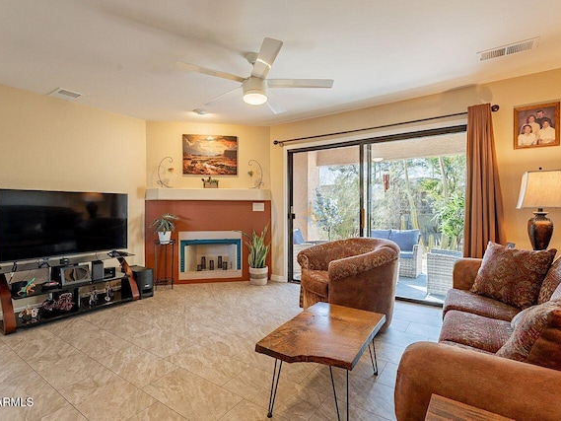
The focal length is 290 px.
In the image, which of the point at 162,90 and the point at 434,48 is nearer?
the point at 434,48

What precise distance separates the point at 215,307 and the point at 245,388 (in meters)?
1.68

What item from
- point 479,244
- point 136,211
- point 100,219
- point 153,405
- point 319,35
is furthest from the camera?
point 136,211

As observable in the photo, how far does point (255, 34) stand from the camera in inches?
89.4

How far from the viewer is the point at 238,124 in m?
4.79

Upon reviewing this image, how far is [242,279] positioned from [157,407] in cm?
301

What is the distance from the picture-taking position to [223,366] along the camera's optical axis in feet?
7.24

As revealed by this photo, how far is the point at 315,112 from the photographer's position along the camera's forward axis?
4.20 meters

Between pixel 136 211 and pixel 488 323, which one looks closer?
pixel 488 323

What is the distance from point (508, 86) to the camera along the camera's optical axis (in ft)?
9.99

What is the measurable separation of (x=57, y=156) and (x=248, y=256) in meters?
2.90

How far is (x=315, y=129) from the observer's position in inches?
173

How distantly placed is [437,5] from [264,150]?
10.5ft

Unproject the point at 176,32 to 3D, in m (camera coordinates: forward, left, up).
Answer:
(2.26, 0.81, 1.39)

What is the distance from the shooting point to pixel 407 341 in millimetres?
2630

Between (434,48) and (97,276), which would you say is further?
(97,276)

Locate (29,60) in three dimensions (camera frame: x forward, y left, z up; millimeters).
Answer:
(2655, 2314, 1378)

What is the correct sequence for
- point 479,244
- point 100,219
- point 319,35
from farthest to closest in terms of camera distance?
point 100,219, point 479,244, point 319,35

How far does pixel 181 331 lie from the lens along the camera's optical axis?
282 cm

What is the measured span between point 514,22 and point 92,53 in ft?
11.2

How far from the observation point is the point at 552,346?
943mm

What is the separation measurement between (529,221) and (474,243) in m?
0.52

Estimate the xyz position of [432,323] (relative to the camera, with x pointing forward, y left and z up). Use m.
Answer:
(3.02, -1.57, -1.18)
